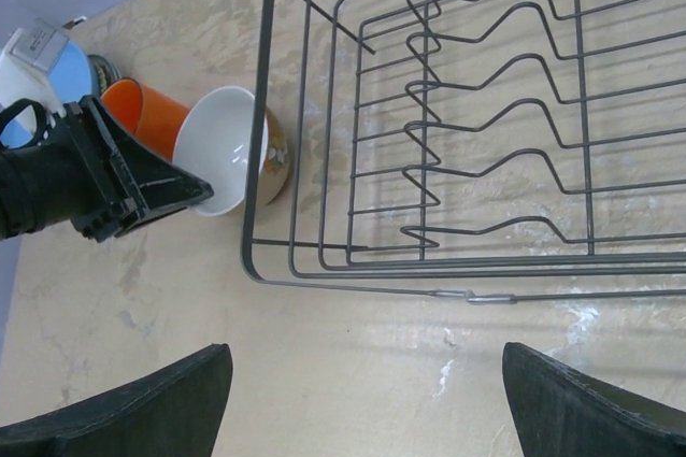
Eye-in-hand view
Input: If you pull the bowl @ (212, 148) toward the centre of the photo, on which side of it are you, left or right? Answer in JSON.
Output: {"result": "right"}
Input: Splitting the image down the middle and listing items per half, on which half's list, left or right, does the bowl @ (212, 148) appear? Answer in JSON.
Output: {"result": "left"}
